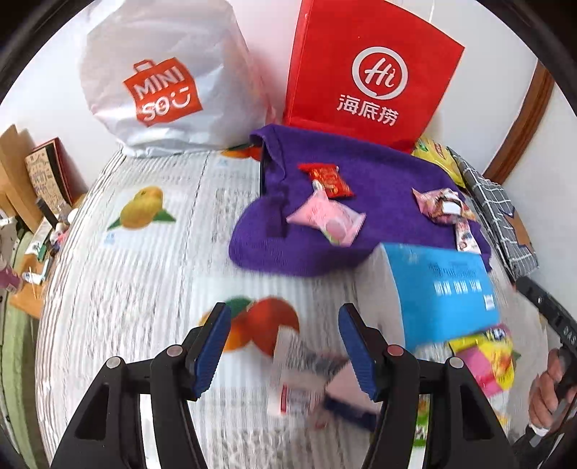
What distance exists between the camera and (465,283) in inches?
5.95

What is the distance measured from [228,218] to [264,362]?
5.67 inches

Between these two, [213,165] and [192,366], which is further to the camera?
[213,165]

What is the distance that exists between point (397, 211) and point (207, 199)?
0.798 feet

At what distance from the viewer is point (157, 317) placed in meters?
0.158

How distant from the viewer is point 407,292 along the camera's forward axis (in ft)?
0.458

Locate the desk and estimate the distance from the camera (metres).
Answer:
(144, 281), 0.172 metres

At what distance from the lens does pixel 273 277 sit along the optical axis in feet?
0.641

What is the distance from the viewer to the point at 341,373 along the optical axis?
0.133 meters

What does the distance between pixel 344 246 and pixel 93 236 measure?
0.880ft

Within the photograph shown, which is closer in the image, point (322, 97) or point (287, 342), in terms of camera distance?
point (287, 342)

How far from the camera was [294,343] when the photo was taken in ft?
0.464

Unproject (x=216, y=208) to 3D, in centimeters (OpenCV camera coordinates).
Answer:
(-7.4, -4.5, 22.8)

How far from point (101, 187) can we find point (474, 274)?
46.6cm

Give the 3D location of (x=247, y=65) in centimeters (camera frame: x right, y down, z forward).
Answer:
(-4.7, -23.5, 20.5)

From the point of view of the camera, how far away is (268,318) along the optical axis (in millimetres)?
175

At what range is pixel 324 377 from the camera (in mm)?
131
